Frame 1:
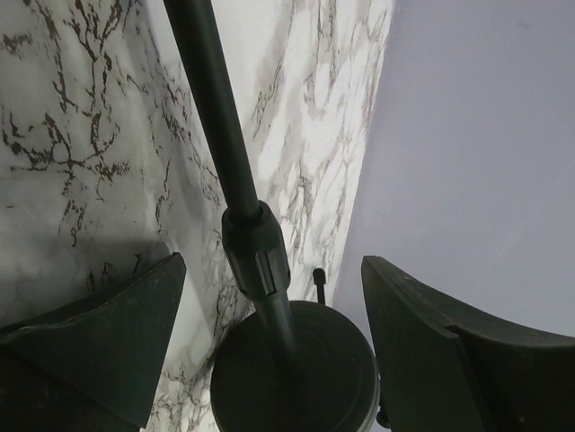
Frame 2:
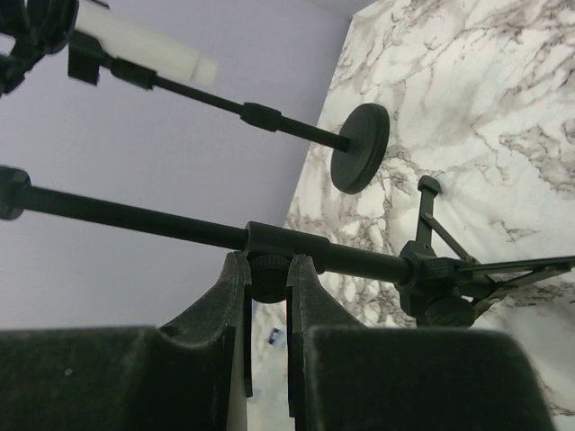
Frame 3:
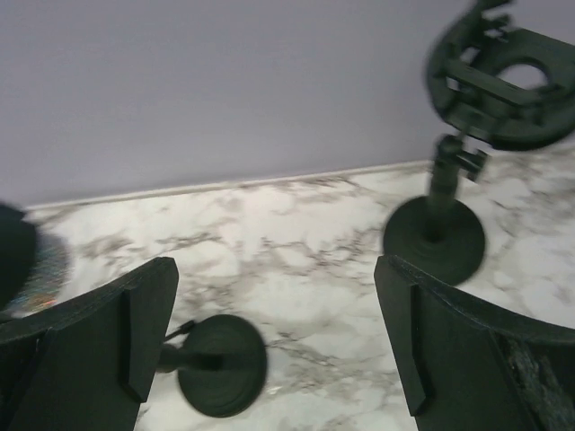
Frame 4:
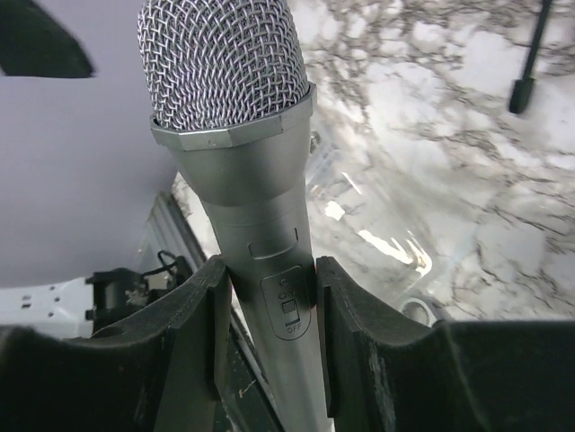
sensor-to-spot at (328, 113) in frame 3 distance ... 37.9 centimeters
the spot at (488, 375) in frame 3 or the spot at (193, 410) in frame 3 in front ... the spot at (488, 375) in frame 3
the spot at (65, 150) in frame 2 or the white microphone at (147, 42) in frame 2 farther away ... the spot at (65, 150) in frame 2
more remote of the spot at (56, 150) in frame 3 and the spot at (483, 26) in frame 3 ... the spot at (56, 150) in frame 3
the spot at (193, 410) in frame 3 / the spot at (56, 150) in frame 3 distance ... 37.2 centimeters
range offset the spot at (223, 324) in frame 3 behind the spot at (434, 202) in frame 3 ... 11.1 centimeters
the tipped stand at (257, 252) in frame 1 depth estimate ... 13.2 centimeters
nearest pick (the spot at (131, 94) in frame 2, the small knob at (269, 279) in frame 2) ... the small knob at (269, 279) in frame 2
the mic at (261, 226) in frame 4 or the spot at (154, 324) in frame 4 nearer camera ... the spot at (154, 324) in frame 4
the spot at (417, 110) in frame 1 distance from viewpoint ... 43.9 centimeters
